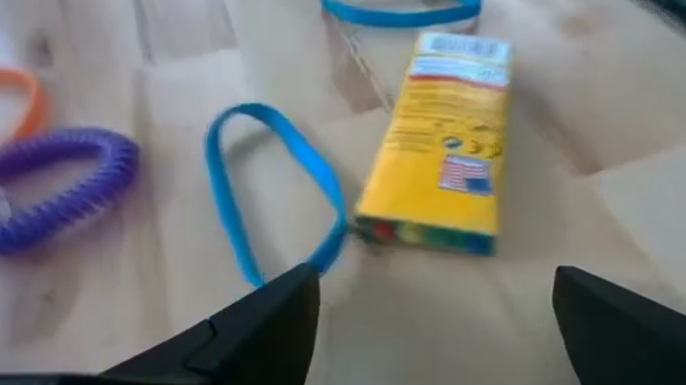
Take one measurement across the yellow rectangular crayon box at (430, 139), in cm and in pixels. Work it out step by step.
Actual span ≈ 3.4 cm
Opposite edges: (386, 134), (502, 148)
Span in pixels = sqrt((502 - 386)^2 + (148 - 134)^2) = 117 px
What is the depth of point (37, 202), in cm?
13.6
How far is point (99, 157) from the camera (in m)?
0.147
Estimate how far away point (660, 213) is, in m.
0.130
